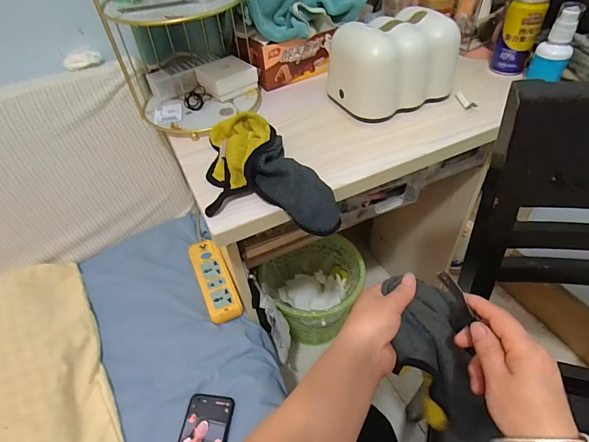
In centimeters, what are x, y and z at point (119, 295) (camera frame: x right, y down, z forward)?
(-33.7, 14.3, 71.1)

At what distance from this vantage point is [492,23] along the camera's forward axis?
69.5cm

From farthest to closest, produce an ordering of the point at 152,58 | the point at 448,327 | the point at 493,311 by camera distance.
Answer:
1. the point at 152,58
2. the point at 448,327
3. the point at 493,311

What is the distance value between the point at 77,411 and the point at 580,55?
970mm

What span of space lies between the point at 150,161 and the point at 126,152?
46 millimetres

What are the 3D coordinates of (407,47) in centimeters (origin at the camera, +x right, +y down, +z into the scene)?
(15.9, -24.5, 51.6)

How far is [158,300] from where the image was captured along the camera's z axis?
0.695m

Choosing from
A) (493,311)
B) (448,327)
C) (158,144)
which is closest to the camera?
(493,311)

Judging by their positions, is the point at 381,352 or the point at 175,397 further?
the point at 175,397

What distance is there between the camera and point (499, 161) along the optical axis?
14.14 inches

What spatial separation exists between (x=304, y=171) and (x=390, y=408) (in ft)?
2.641

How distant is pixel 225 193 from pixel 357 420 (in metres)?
0.290

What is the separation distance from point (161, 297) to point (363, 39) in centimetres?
56.1

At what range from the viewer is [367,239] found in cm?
135.1

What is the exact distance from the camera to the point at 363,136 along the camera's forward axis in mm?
550

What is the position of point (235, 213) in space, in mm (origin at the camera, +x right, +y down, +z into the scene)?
(-73, -10, 460)

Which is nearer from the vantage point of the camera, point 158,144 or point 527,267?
point 527,267

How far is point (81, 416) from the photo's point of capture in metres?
0.563

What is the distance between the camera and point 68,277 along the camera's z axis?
71.3 centimetres

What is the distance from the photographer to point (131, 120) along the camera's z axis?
67.0 centimetres

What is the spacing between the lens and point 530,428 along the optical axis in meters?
0.267

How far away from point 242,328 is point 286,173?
0.343m
